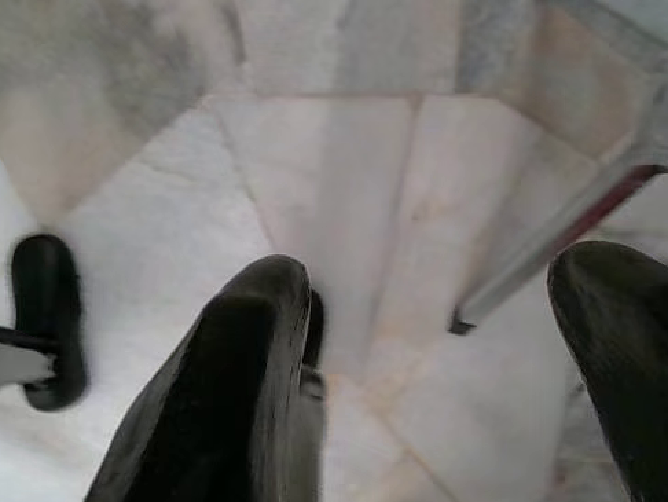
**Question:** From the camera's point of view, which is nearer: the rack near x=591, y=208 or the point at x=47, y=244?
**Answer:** The rack near x=591, y=208

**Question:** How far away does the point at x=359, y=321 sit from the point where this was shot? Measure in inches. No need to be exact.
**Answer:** 25in

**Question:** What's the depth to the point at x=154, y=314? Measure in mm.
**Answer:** 624mm

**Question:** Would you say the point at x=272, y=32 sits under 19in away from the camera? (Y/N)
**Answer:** N

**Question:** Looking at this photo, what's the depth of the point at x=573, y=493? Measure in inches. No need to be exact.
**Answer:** 27in

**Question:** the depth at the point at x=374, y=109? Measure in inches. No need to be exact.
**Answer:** 24in

